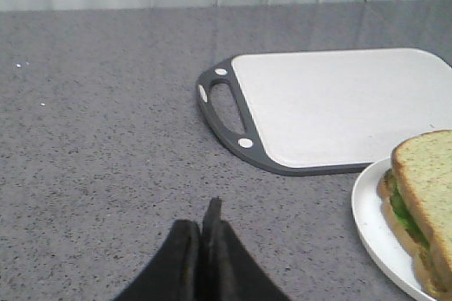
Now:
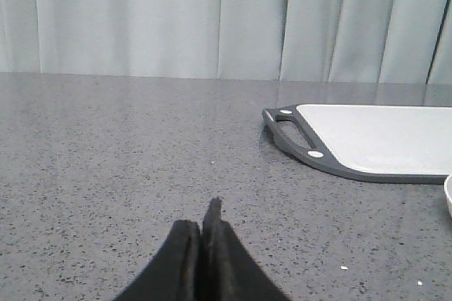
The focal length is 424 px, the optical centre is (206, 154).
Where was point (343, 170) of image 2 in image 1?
[269, 165]
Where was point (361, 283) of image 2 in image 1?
out of view
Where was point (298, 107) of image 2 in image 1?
[233, 62]
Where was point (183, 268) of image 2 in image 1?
on the gripper
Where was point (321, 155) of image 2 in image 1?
[251, 144]
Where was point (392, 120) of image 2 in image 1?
[323, 76]
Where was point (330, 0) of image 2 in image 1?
out of view
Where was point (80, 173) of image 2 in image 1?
[17, 193]
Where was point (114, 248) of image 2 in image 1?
[61, 299]
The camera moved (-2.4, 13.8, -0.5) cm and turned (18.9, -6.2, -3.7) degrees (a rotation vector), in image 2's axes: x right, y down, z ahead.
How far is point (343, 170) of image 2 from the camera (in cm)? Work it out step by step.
In image 1: (269, 165)
Lens distortion: small
With the camera's turn undone = (269, 165) rotated by (-18.9, 6.2, 3.7) degrees = (318, 320)
Shift in y = 320 - 170 = 150 px
Pixels from centre = 320 - 154 = 166 px
Depth = (focal length * move down - pixels from centre * move ahead) / shift = (424 * 13.8 - 166 * (-0.5)) / 150 = (5851.2 - (-83)) / 150 = 5934.2 / 150 = 39.6 cm
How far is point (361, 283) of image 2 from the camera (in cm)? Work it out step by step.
In image 1: out of view, so can't triangulate
Depth by eye: about 25.6 cm
